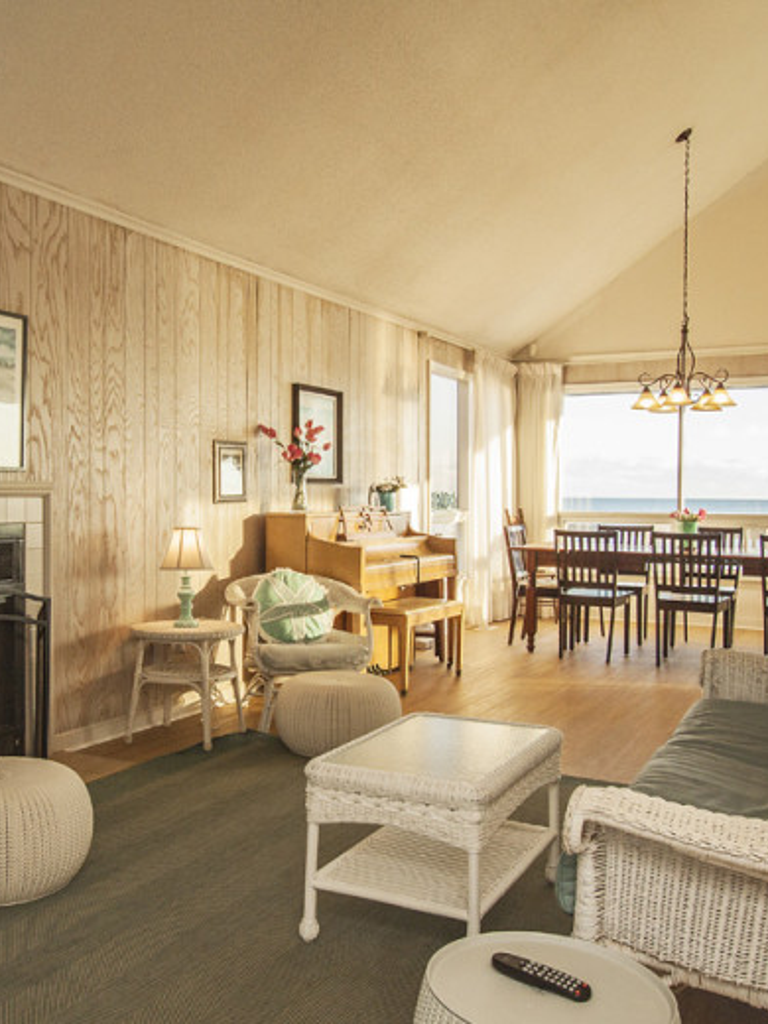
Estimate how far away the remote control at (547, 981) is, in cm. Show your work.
Opposite edges: (490, 958), (592, 995)
Physical size across the line of sight ~ 16.6 cm
Size in pixels = sqrt((592 - 490)**2 + (995 - 958)**2) = 109 px
Focal length ~ 980 px
Distance from the camera = focal length * physical size / size in pixels = 980 * 16.6 / 109 = 149.2 cm
